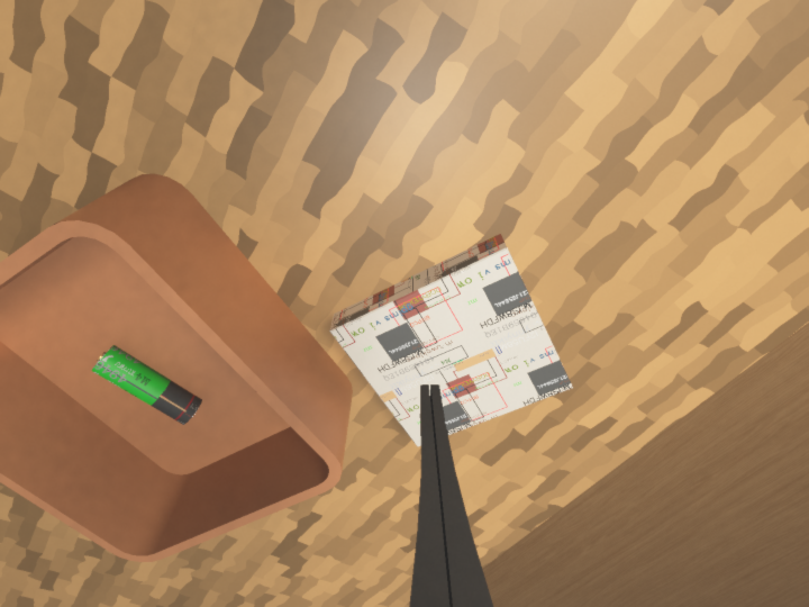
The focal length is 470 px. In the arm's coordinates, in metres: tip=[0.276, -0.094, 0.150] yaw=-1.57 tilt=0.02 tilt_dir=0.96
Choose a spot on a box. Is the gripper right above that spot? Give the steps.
Box: pixel (454, 341)
Where the gripper would land: (418, 233)
Offset right in the picture: about 0.023 m
Offset up in the picture: about -0.064 m
Picture right, in the arm's axes = (cos(yaw), sin(yaw)) = (cos(-1.57), sin(-1.57)) = (0.001, -1.000)
Picture up, in the arm's axes = (-sin(yaw), cos(yaw)) = (1.000, 0.001)
Move = offset right * picture right + offset up * picture up = 0.023 * (0.001, -1.000) + (-0.064) * (1.000, 0.001) = (-0.064, -0.023) m
New position = tip + move = (0.276, -0.094) + (-0.064, -0.023) = (0.212, -0.117) m
Length of the move = sqrt((-0.064)^2 + (-0.023)^2) = 0.068 m
Lined up (within 0.02 m)? 0.068 >= 0.02, so no
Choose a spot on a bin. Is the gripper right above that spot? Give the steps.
Bin: pixel (120, 440)
Where the gripper would land: (418, 233)
Offset right in the picture: about -0.229 m
Offset up in the picture: about -0.170 m
Picture right, in the arm's axes = (cos(yaw), sin(yaw)) = (cos(-1.57), sin(-1.57)) = (0.001, -1.000)
Picture up, in the arm's axes = (-sin(yaw), cos(yaw)) = (1.000, 0.001)
Move = offset right * picture right + offset up * picture up = -0.229 * (0.001, -1.000) + (-0.170) * (1.000, 0.001) = (-0.170, 0.229) m
New position = tip + move = (0.276, -0.094) + (-0.170, 0.229) = (0.106, 0.135) m
Length of the move = sqrt((-0.170)^2 + 0.229^2) = 0.285 m
Lined up (within 0.02 m)? 0.285 >= 0.02, so no
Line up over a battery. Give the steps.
Battery: pixel (147, 384)
Where the gripper would land: (418, 233)
Offset right in the picture: about -0.182 m
Offset up in the picture: about -0.101 m
Picture right, in the arm's axes = (cos(yaw), sin(yaw)) = (cos(-1.57), sin(-1.57)) = (0.001, -1.000)
Picture up, in the arm's axes = (-sin(yaw), cos(yaw)) = (1.000, 0.001)
Move = offset right * picture right + offset up * picture up = -0.182 * (0.001, -1.000) + (-0.101) * (1.000, 0.001) = (-0.101, 0.182) m
New position = tip + move = (0.276, -0.094) + (-0.101, 0.182) = (0.175, 0.088) m
Length of the move = sqrt((-0.101)^2 + 0.182^2) = 0.208 m
Already lined up (within 0.02 m)? 0.208 >= 0.02, so no
